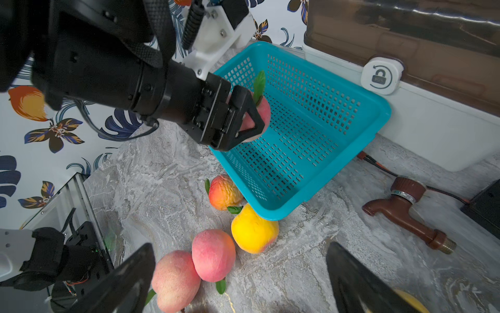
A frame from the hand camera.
Question: left or right of the gripper, the brown faucet?
Answer: right

Question: By how much should the gripper move forward to bring its tips level with the brown faucet?
Answer: 6.3 in

Question: Would the teal basket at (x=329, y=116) remain out ahead of the end effector after it moves 4.9 in forward? Return a boolean.
Answer: true

